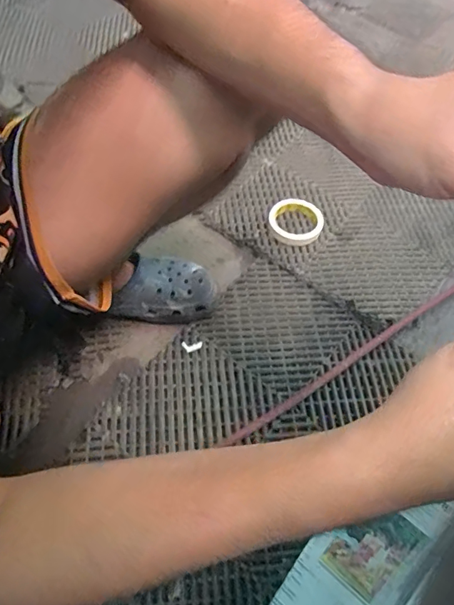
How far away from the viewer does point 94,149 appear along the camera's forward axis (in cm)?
41.3

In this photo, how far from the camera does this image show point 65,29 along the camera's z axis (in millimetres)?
1041

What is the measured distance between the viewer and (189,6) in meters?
0.300

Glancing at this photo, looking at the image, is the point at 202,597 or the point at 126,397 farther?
the point at 126,397

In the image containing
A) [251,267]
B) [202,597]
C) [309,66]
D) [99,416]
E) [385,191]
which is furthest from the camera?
[385,191]

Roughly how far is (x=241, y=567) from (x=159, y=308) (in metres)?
0.361

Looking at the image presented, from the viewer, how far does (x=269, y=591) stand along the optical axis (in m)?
0.537

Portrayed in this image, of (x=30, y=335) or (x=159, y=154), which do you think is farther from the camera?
(x=30, y=335)

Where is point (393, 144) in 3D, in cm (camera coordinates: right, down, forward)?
(8.4, -8.0, 23.0)

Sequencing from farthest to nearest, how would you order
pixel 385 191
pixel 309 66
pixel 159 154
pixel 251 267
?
pixel 385 191, pixel 251 267, pixel 159 154, pixel 309 66

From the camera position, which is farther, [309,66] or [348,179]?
[348,179]

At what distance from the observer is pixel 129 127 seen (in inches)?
15.64

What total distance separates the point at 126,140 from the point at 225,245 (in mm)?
419

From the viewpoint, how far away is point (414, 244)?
815 mm

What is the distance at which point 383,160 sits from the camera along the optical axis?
0.239 metres

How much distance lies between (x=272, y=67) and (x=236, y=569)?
53.7 centimetres

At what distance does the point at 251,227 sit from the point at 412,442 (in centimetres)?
65.3

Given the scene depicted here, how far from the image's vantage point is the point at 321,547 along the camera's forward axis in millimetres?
433

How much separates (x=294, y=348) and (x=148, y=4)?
501mm

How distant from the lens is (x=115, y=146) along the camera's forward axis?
0.407 m

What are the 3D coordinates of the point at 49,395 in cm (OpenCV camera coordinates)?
(-25.0, 13.2, 64.5)

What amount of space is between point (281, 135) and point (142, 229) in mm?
577

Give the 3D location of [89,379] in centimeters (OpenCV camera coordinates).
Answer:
(-19.9, 11.2, 66.0)
